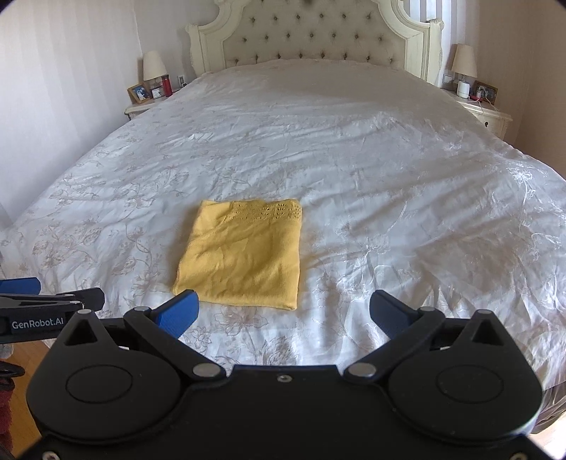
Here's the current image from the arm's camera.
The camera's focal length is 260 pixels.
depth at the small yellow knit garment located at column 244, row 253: 44.8 centimetres
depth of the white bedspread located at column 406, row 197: 51.9 centimetres
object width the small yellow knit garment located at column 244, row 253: 19.9 centimetres
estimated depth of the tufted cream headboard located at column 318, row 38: 140.6 centimetres
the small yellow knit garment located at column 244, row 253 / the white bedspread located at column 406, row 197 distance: 35.4 centimetres
